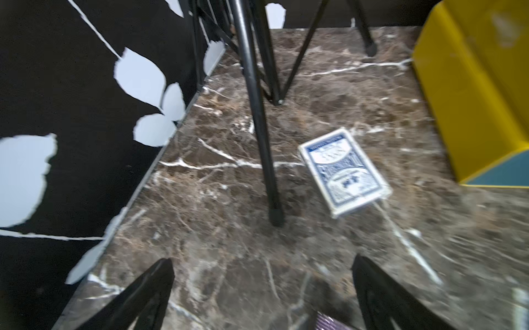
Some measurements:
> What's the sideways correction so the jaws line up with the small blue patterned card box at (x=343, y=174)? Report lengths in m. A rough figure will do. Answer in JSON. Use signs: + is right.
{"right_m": 0.10}
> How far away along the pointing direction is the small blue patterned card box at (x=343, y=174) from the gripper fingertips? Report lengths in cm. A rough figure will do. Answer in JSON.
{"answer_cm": 12}
